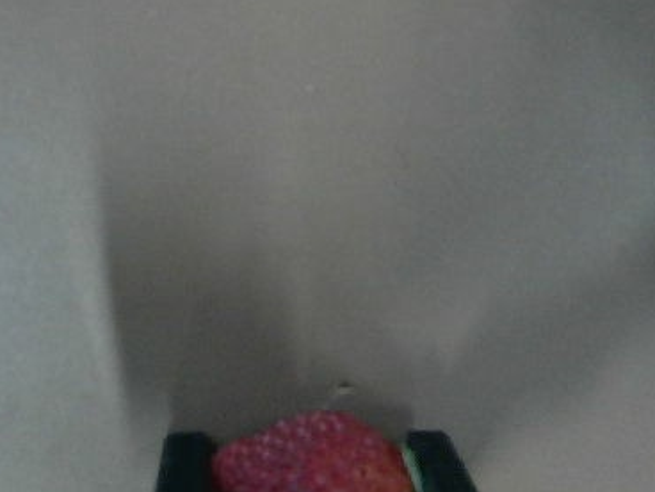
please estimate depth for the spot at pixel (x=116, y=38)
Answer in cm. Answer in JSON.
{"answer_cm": 12.4}

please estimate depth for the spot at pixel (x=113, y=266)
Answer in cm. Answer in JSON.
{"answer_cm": 13.7}

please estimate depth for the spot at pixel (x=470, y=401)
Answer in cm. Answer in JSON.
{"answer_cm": 16.0}

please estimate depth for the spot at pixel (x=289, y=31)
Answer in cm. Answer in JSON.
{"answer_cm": 12.8}

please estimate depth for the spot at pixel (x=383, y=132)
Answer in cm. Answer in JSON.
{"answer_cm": 13.8}

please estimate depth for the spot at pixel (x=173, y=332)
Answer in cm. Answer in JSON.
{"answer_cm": 14.4}

